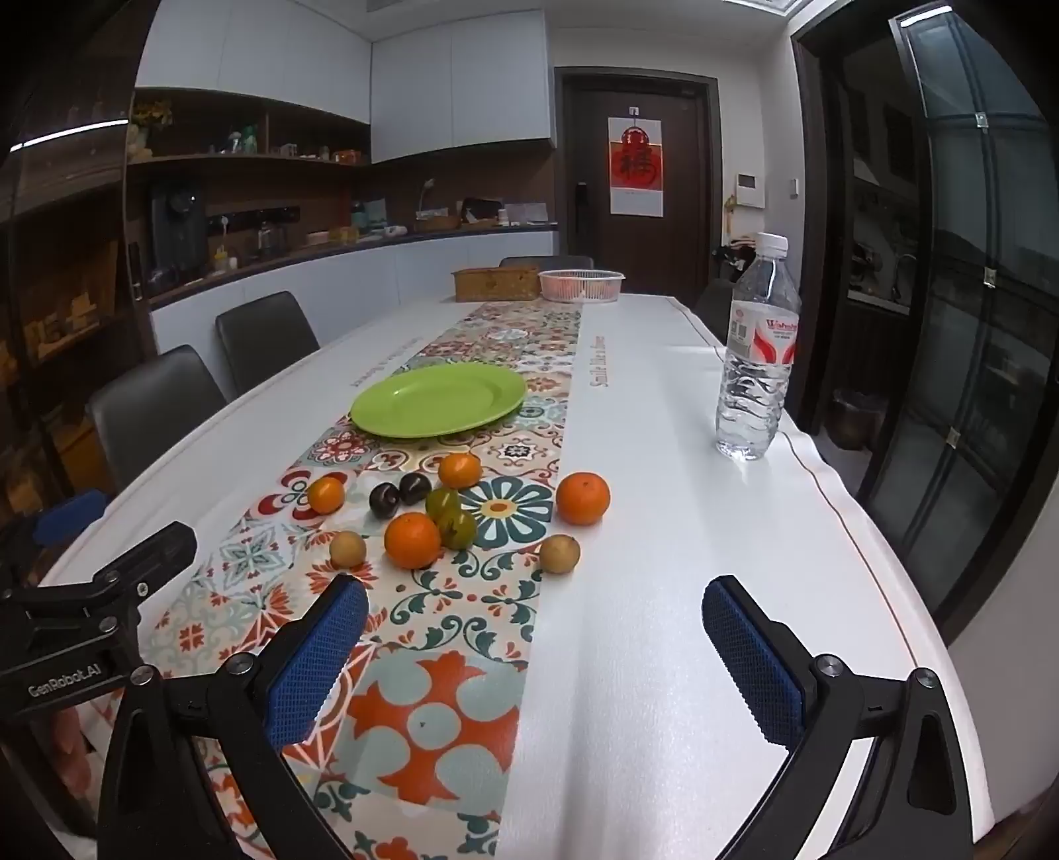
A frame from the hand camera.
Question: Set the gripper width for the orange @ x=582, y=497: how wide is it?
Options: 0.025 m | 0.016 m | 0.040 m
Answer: 0.040 m

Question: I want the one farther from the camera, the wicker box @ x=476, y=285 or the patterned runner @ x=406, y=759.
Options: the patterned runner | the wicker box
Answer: the wicker box

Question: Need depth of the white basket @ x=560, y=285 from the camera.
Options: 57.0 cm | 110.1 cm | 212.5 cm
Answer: 110.1 cm

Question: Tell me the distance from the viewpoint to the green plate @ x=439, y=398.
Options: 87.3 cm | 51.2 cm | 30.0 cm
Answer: 51.2 cm

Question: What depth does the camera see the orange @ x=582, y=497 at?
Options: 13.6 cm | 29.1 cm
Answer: 29.1 cm

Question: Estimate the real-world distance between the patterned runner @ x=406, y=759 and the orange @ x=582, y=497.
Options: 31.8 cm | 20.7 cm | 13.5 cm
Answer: 20.7 cm

